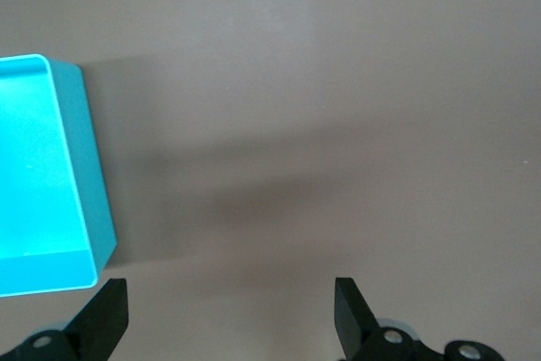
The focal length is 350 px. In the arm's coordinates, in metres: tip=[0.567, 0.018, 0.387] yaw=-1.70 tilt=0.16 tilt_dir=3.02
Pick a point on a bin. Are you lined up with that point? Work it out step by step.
Bin: pixel (80, 156)
Going straight down, the gripper lands at: (247, 129)
Error right in the picture: about -0.229 m
Error up in the picture: about -0.020 m
Picture right, in the arm's axes = (cos(yaw), sin(yaw)) = (cos(-1.70), sin(-1.70)) = (-0.129, -0.992)
Picture up, in the arm's axes = (-sin(yaw), cos(yaw)) = (0.992, -0.129)
Move = error right * picture right + error up * picture up = -0.229 * (-0.129, -0.992) + (-0.020) * (0.992, -0.129) = (0.010, 0.230) m
Target = tip + move = (0.567, 0.018) + (0.010, 0.230) = (0.577, 0.248) m
Distance to move = sqrt(0.010^2 + 0.230^2) = 0.230 m
Lined up (within 0.02 m)? 0.230 >= 0.02, so no
